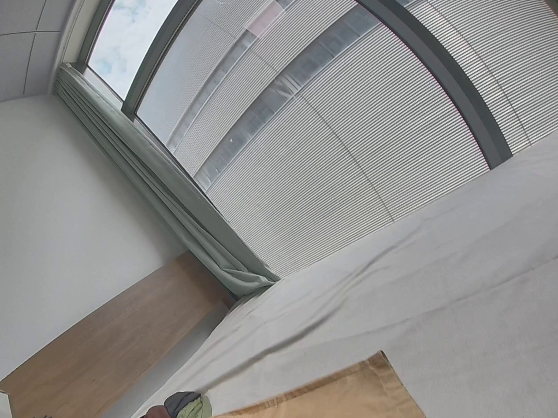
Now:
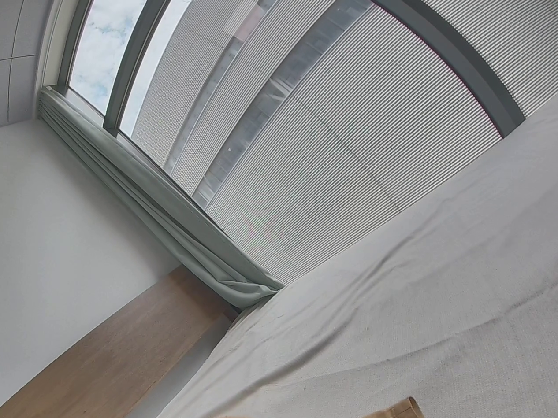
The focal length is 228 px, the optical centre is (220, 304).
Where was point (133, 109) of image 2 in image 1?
[151, 95]
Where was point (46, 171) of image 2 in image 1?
[60, 148]
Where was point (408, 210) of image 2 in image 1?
[395, 222]
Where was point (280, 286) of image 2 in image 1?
[277, 278]
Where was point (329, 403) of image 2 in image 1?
[324, 361]
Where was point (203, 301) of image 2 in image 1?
[205, 286]
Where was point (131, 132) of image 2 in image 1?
[146, 118]
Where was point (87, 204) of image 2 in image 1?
[100, 184]
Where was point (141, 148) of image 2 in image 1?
[155, 135]
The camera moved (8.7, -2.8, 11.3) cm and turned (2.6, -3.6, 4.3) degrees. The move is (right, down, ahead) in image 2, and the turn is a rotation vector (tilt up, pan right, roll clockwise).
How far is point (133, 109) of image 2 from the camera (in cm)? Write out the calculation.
In image 1: (151, 95)
Lens distortion: too large to triangulate
Depth ≈ 115.8 cm
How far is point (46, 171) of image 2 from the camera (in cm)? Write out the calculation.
In image 1: (60, 148)
Lens distortion: too large to triangulate
Depth ≈ 118.3 cm
